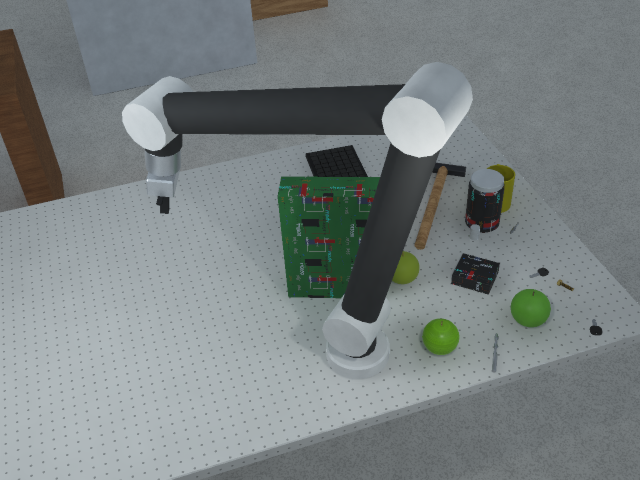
**how far away is the hammer at pixel 435,199 from the camera in this shot**
1.83 m

**is the jar at pixel 485,200 further away than 1 m from cam
(yes/no)**
yes

**What's the camera's distance to the box at pixel 475,273?**
1.62 m

**Camera distance of the spot at 401,85?**
1.07 m

**Can you tell how far the spot at 240,418 is from the camera?**
1.41 m

**What's the camera's distance to the spot at 343,319?**
1.38 m

